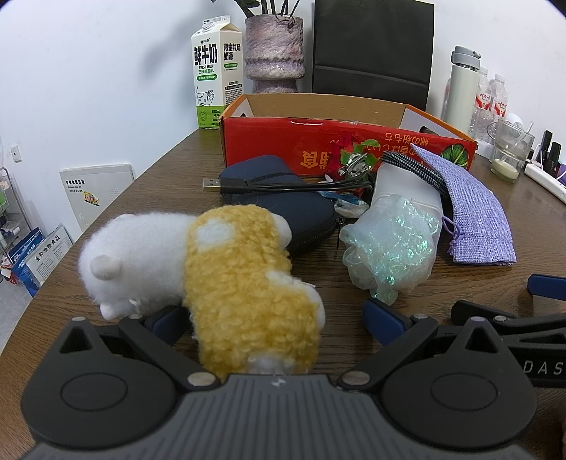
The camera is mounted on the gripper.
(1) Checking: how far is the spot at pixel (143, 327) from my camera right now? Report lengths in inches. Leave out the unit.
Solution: 3.2
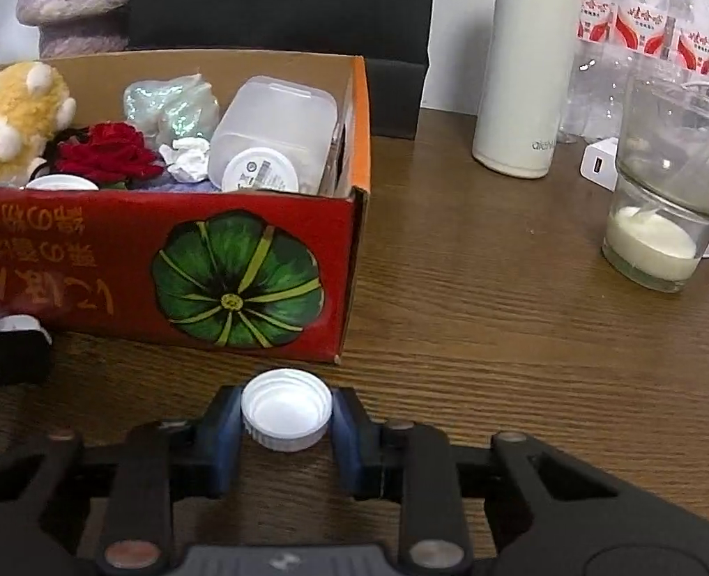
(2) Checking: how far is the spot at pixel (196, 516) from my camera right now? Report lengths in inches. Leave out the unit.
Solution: 5.5
